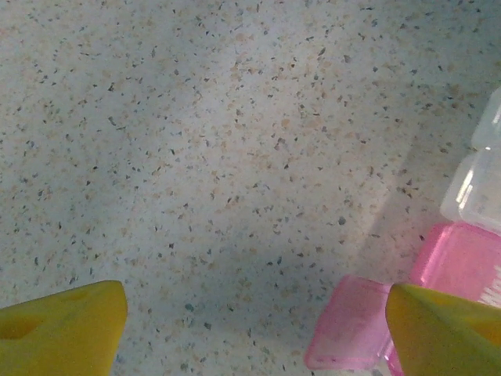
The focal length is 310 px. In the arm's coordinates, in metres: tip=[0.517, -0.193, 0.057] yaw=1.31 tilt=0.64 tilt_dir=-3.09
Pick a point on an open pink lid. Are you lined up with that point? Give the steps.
Open pink lid: pixel (348, 333)
Going straight down, the gripper lands at: (276, 278)
Offset right in the image ≈ 0.029 m
Offset up in the image ≈ -0.021 m
Image right, in the arm's axes = (cos(yaw), sin(yaw)) = (cos(1.31), sin(1.31)) = (0.258, 0.966)
Image up, in the arm's axes = (-sin(yaw), cos(yaw)) = (-0.966, 0.258)
Move = offset right * image right + offset up * image up = 0.029 * (0.258, 0.966) + (-0.021) * (-0.966, 0.258) = (0.028, 0.023) m
New position = tip + move = (0.517, -0.193) + (0.028, 0.023) = (0.545, -0.170) m
Distance to move = sqrt(0.028^2 + 0.023^2) = 0.036 m
Lined up (within 0.02 m)? 0.036 >= 0.02, so no
